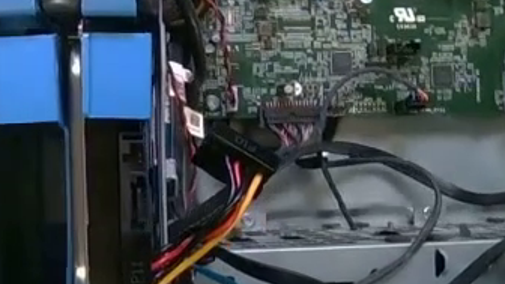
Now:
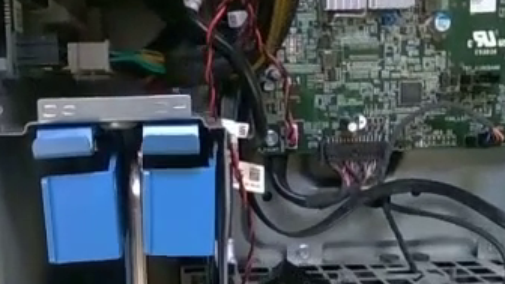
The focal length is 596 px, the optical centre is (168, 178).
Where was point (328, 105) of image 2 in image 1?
[265, 73]
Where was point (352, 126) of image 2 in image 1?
[289, 92]
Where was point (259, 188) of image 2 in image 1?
[199, 133]
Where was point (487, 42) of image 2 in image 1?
[407, 18]
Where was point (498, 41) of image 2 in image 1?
[416, 17]
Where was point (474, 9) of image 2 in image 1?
out of view
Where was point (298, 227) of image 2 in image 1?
hidden
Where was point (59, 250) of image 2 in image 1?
out of view
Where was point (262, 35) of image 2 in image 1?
out of view
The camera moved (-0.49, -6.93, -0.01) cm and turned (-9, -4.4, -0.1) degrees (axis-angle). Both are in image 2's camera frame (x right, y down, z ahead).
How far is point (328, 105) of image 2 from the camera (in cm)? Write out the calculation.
Same point in image 1: (265, 73)
Lens distortion: small
With the camera's turn undone = (265, 73) rotated by (9, 4.4, 0.1) degrees = (318, -30)
Parallax in y = -30 - 105 = -135 px
Pixels from centre = -30 - 178 = -208 px
Depth = (focal length · move down - pixels from centre · move ahead) / parallax = (596 · (-6.93) - (-208) · (-0.01)) / (-135) = (-4130.28 - 2.08) / (-135) = -4132.36 / (-135) = 30.6 cm
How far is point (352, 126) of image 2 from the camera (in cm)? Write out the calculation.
Same point in image 1: (289, 92)
Lens distortion: small
With the camera's turn undone = (289, 92) rotated by (9, 4.4, 0.1) degrees = (343, -9)
Parallax in y = -9 - 126 = -135 px
Pixels from centre = -9 - 178 = -187 px
Depth = (focal length · move down - pixels from centre · move ahead) / parallax = (596 · (-6.93) - (-187) · (-0.01)) / (-135) = (-4130.28 - 1.87) / (-135) = -4132.15 / (-135) = 30.6 cm
